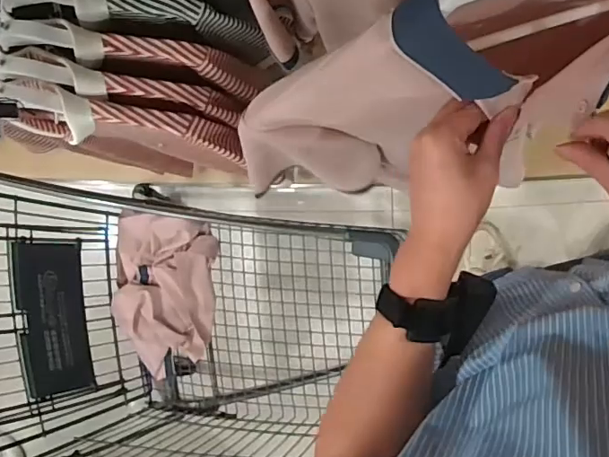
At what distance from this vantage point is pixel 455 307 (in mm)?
435

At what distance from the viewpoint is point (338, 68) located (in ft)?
1.211

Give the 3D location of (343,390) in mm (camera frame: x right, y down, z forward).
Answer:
(22, 125, 424)

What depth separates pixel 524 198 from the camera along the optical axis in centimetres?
132.6

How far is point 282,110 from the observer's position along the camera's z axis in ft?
1.333

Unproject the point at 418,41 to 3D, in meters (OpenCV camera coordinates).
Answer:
(0.070, -0.118, 0.331)

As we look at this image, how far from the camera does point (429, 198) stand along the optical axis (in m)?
0.390

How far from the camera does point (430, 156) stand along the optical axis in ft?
1.270

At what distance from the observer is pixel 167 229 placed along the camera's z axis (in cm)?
105.6

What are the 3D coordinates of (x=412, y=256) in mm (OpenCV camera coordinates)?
(79, 21, 405)

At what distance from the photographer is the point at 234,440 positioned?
94.1 cm

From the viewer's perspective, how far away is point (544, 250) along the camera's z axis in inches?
53.29
